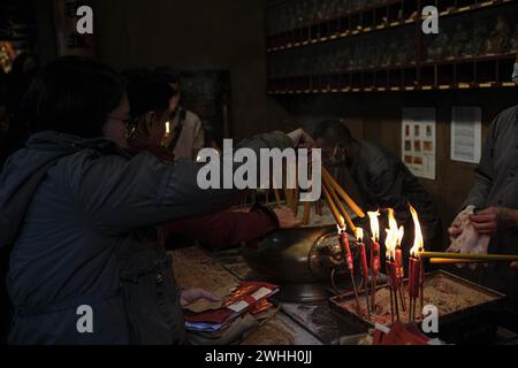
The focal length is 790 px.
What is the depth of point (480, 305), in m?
2.33
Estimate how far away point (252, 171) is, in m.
2.14
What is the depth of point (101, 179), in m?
2.02
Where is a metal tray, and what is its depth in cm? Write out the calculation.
Pixel: (444, 316)
Edges: (332, 305), (504, 298)
Size in the image = √((504 - 332)² + (305 - 298)²) = 172 px
Actual size ≈ 50.7 cm
Distance = focal length × actual size / size in the image = 790 × 50.7 / 172 = 232.9 cm
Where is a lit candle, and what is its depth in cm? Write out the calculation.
Pixel: (416, 267)
Edges: (413, 320), (416, 211)
Size in the image = √((416 - 413)² + (320 - 211)²) = 109 px
Actual size ≈ 31.8 cm
Distance = focal length × actual size / size in the image = 790 × 31.8 / 109 = 230.5 cm
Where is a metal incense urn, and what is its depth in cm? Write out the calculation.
Pixel: (299, 261)
Edges: (249, 265), (355, 252)
Size in the image = √((355 - 249)² + (265 - 252)²) = 107 px
Actual size ≈ 34.7 cm
Distance = focal length × actual size / size in the image = 790 × 34.7 / 107 = 256.2 cm
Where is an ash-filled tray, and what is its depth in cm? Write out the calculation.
Pixel: (435, 293)
Edges: (334, 307), (504, 296)
Size in the image = √((504 - 334)² + (307 - 296)²) = 170 px
Actual size ≈ 53.0 cm
Distance = focal length × actual size / size in the image = 790 × 53.0 / 170 = 246.3 cm
